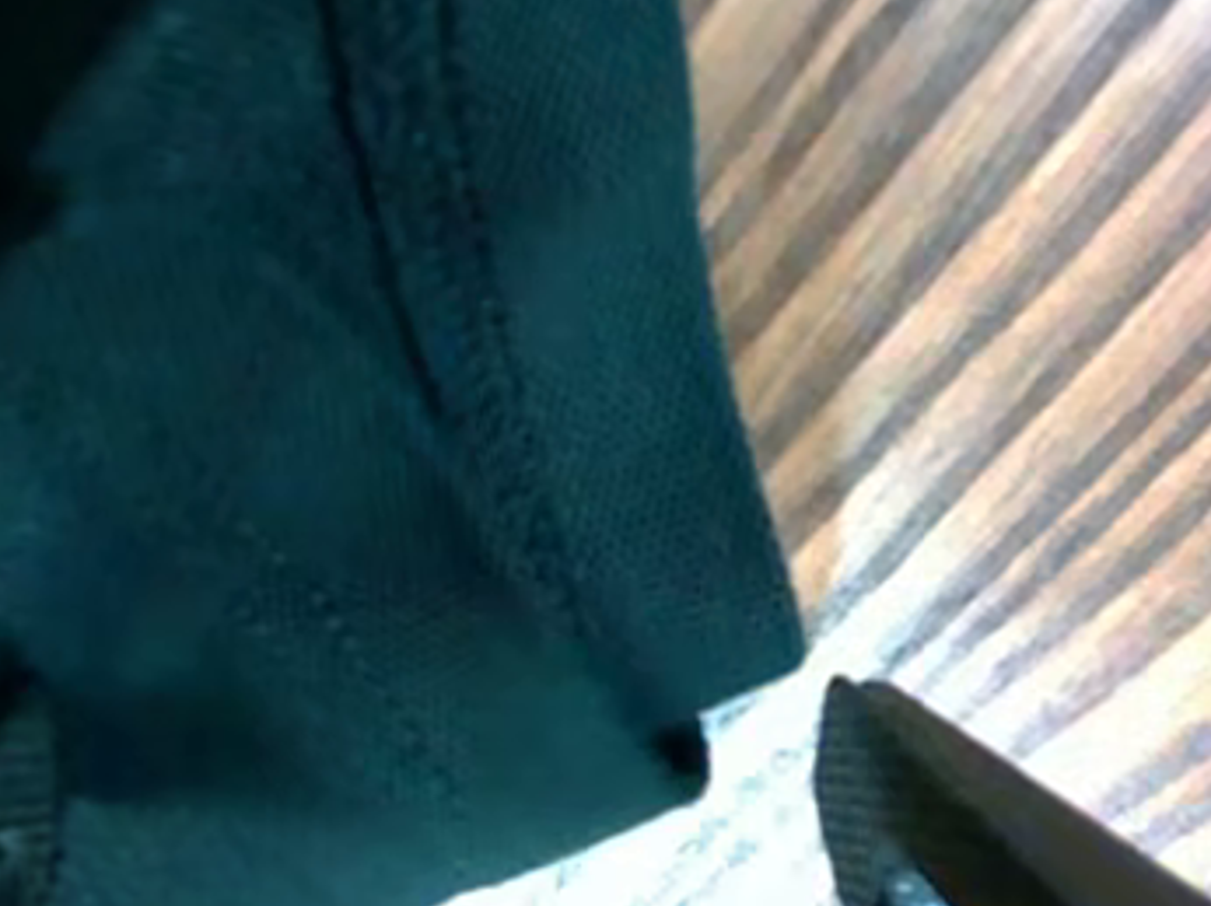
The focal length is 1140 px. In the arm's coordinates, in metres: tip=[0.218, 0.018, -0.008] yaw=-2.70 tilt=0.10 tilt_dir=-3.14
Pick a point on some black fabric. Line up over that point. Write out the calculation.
Black fabric: pixel (29, 278)
Going straight down, the gripper lands at: (459, 693)
Error right in the picture ~ -0.031 m
Error up in the picture ~ 0.040 m
Picture right, in the arm's axes = (cos(yaw), sin(yaw)) = (cos(-2.70), sin(-2.70)) = (-0.904, -0.427)
Picture up, in the arm's axes = (-sin(yaw), cos(yaw)) = (0.427, -0.904)
Move = error right * picture right + error up * picture up = -0.031 * (-0.904, -0.427) + 0.040 * (0.427, -0.904) = (0.045, -0.023) m
Goal = tip + move = (0.218, 0.018) + (0.045, -0.023) = (0.263, -0.005) m
Length of the move = sqrt(0.045**2 + (-0.023)**2) = 0.051 m
Already lined up (within 0.02 m)? 0.051 >= 0.02, so no
